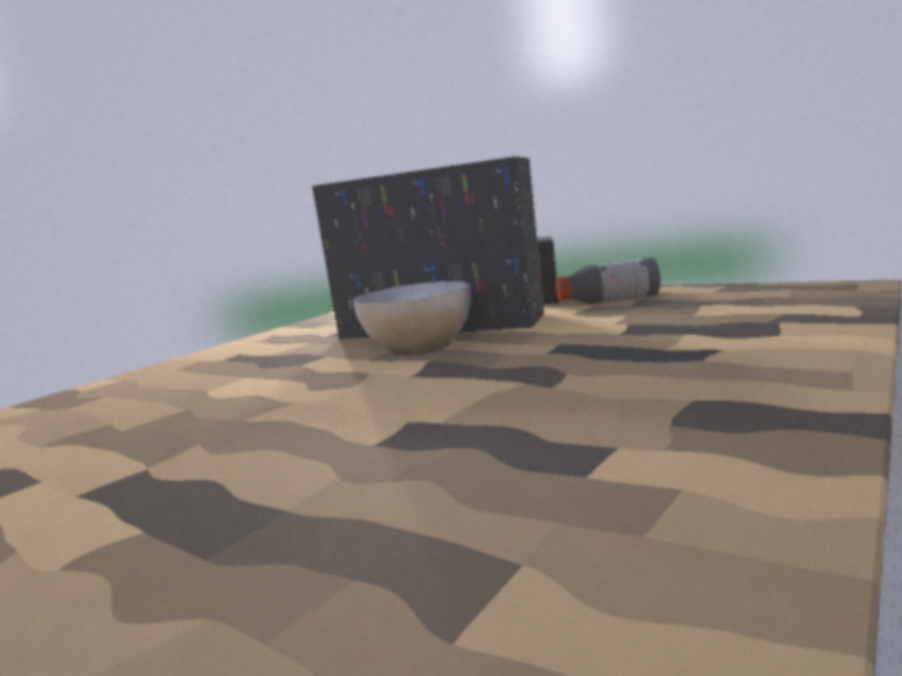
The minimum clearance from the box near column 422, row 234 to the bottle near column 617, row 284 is 2.8 centimetres.
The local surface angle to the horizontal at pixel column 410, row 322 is 73°.
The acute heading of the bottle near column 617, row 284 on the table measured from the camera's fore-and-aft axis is 88°.
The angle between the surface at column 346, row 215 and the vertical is 0°.
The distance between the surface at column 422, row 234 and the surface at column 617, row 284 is 24.9 centimetres.
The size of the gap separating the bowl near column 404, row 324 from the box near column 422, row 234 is 0.6 centimetres.
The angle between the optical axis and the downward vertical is 78°.
